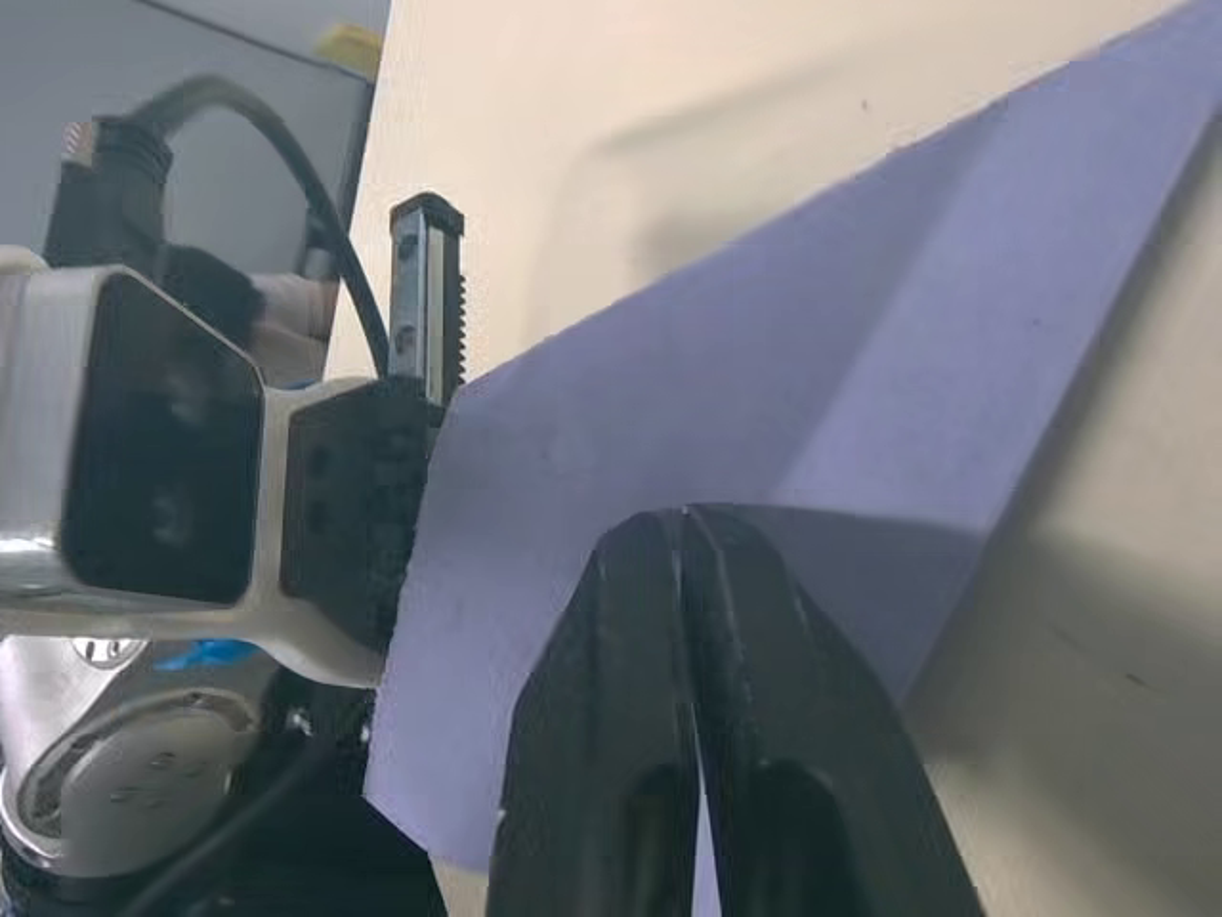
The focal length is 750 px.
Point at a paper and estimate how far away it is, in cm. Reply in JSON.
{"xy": [860, 371], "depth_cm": 9.8}
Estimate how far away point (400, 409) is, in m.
0.14
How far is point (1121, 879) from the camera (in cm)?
8.2
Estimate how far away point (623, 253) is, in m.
0.21
